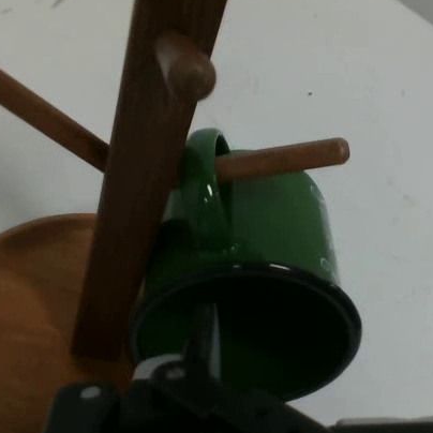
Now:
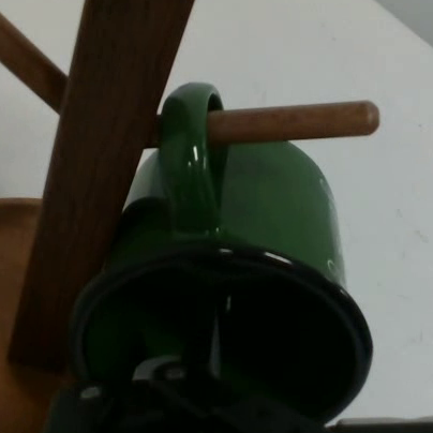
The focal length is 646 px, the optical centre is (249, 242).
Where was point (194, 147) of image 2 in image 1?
[208, 185]
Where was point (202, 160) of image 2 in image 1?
[215, 195]
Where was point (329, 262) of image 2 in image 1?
[322, 259]
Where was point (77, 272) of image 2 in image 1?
[124, 284]
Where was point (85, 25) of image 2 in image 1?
[119, 114]
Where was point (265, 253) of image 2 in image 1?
[269, 264]
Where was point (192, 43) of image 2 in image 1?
hidden
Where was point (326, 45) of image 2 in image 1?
[310, 25]
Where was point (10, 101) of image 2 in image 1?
hidden
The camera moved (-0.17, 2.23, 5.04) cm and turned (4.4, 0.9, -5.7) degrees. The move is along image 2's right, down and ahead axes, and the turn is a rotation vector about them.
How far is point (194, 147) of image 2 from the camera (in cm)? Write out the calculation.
Match in image 1: (208, 185)
Lens distortion: small
Corrected for the turn = (208, 185) rotated by (-4.4, -0.9, 5.7) degrees = (201, 230)
Parallax in y = 230 - 147 = 83 px
Pixels from centre = 230 - 242 = -12 px
Depth = (focal length * move down - pixels from centre * move ahead) / parallax = (646 * 2.23 - (-12) * 5.04) / 83 = (1440.58 - (-60.48)) / 83 = 1501.06 / 83 = 18.1 cm
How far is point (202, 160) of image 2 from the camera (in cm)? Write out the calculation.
Match in image 1: (215, 195)
Lens distortion: small
Corrected for the turn = (215, 195) rotated by (-4.4, -0.9, 5.7) degrees = (207, 241)
Parallax in y = 241 - 160 = 81 px
Pixels from centre = 241 - 242 = -1 px
Depth = (focal length * move down - pixels from centre * move ahead) / parallax = (646 * 2.23 - (-1) * 5.04) / 81 = (1440.58 - (-5.04)) / 81 = 1445.62 / 81 = 17.8 cm
